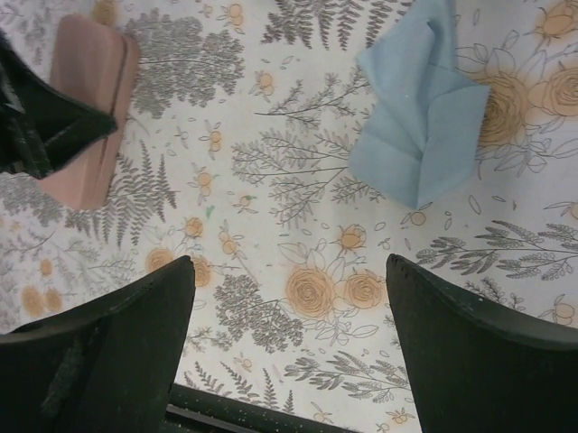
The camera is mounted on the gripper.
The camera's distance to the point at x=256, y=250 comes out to 0.287 m.
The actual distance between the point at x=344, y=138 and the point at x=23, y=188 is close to 0.377 m.
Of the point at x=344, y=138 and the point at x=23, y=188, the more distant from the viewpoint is the point at x=23, y=188.
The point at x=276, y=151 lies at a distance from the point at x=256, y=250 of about 0.081 m.
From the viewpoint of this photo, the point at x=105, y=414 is 0.079 m away.
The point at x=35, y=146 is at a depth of 0.240 m.
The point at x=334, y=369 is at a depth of 0.273 m.
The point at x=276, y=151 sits 0.269 m from the camera.
